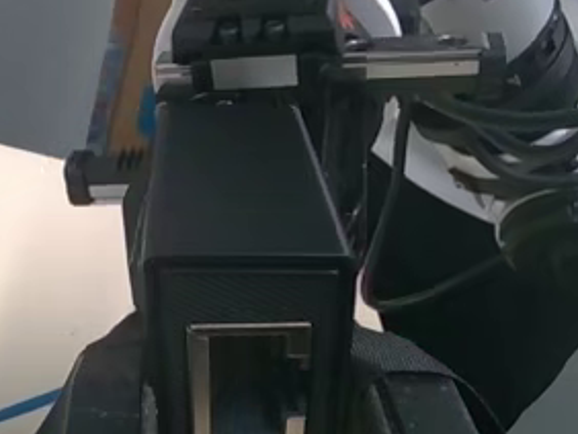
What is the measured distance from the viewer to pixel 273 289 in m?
0.077

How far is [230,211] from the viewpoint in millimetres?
85

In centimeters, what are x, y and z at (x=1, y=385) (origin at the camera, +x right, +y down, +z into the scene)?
(-13.9, 8.2, 37.4)

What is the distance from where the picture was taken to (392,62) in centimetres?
18.0

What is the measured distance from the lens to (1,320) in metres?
0.420

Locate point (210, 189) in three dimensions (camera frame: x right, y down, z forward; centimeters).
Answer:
(-0.9, -0.3, 9.2)

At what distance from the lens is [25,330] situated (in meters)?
0.418

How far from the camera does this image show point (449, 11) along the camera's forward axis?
0.273 meters

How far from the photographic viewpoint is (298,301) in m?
0.078

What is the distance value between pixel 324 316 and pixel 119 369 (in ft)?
0.068

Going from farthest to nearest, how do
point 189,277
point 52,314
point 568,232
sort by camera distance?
point 52,314 > point 568,232 > point 189,277

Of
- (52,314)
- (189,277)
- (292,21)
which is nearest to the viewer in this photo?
(189,277)

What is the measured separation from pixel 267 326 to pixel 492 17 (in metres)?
0.226

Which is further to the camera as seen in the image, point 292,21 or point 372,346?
point 292,21

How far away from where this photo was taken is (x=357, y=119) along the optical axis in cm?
18.2

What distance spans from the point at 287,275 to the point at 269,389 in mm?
13

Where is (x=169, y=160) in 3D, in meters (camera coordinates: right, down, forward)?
(-0.015, -0.007, 0.102)

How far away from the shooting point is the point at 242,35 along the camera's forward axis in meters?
0.171

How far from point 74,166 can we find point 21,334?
0.256m

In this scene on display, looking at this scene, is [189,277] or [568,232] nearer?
[189,277]

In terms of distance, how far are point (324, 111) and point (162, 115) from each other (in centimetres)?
5.8
